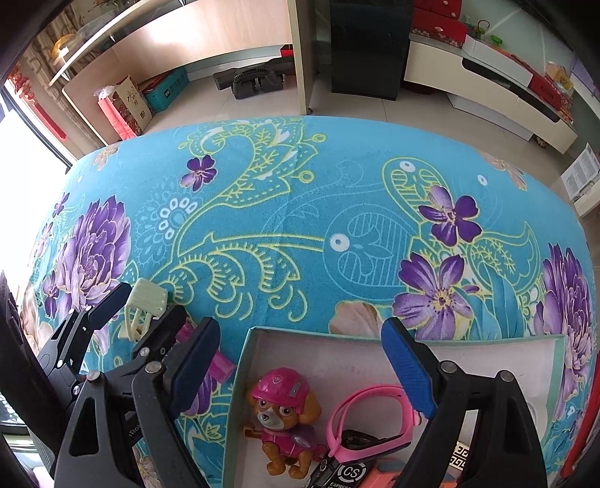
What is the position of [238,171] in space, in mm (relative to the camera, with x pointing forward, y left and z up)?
(204, 58, 83)

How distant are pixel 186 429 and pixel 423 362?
0.190 metres

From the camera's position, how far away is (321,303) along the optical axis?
16.5cm

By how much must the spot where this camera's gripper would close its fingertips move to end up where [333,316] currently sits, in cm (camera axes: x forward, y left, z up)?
(3.2, -2.4, -0.6)

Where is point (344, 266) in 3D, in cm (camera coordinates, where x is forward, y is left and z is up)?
(17.0, -3.4, -0.6)

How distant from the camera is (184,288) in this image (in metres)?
0.180

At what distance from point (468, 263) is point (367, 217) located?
100 mm

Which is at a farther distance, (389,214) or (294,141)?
(294,141)

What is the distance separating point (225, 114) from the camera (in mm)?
909

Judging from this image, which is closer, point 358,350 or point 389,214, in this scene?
point 358,350

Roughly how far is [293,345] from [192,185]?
0.586 feet

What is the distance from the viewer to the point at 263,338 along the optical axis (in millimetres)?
153

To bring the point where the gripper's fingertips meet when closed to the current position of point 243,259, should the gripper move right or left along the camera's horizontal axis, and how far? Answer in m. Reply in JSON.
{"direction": "left", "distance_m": 0.045}

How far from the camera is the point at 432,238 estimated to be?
16.8 cm

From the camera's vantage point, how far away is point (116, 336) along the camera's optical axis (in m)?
0.168

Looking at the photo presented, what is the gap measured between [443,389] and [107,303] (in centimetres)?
22.9

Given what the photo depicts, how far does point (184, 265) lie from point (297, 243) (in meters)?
0.101

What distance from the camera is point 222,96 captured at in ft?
3.210

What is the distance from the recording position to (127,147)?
0.867 feet

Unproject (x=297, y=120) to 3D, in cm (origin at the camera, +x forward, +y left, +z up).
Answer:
(22.5, 0.2, 15.4)

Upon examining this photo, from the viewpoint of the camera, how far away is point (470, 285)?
153mm

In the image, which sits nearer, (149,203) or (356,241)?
(356,241)

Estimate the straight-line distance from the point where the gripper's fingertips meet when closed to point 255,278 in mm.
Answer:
62

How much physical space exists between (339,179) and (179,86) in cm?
162.2

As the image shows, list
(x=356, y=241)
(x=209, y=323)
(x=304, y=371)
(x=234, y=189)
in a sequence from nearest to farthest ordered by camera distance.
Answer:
(x=209, y=323) < (x=304, y=371) < (x=356, y=241) < (x=234, y=189)

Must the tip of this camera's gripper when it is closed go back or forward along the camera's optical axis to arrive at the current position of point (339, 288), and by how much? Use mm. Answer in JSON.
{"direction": "forward", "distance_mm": 37}

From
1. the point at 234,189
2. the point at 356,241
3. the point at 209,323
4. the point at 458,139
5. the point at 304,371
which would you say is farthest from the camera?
the point at 458,139
